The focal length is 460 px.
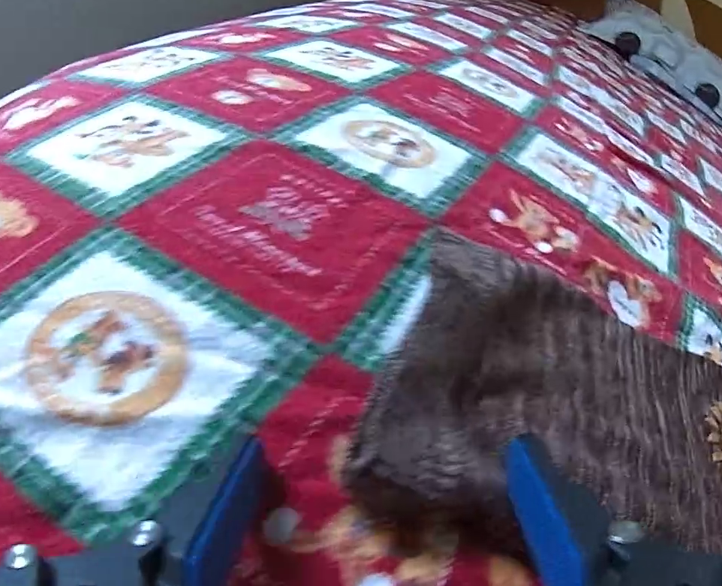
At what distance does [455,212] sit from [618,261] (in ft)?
0.377

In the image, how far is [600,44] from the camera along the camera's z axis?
3.272 feet

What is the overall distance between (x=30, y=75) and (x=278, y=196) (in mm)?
1008

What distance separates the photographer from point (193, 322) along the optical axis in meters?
0.144

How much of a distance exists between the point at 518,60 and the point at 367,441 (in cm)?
58.0

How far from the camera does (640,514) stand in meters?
0.135

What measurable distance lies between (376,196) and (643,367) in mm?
156

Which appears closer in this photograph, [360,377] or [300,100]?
[360,377]

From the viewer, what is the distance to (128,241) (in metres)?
0.159

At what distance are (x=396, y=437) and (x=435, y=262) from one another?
8.0 centimetres

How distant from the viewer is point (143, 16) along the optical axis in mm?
923

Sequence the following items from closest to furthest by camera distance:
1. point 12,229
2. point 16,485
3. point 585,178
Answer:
point 16,485 → point 12,229 → point 585,178

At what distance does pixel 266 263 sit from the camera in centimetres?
16.9

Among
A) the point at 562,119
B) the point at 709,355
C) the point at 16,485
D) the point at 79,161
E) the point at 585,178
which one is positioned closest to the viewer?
the point at 16,485

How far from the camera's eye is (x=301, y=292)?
6.49 inches

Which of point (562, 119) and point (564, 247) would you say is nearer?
point (564, 247)

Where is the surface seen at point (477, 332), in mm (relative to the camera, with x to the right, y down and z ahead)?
(42, 14, 160)

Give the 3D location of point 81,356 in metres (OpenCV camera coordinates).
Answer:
(-0.088, 0.018, 0.124)

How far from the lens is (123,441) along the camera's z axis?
0.366ft

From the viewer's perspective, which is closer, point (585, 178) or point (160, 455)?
point (160, 455)

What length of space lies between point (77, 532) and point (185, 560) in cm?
5.5

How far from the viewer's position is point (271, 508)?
0.367 ft

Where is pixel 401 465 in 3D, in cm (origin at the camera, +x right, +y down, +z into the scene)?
(1.0, 4.4, 11.2)
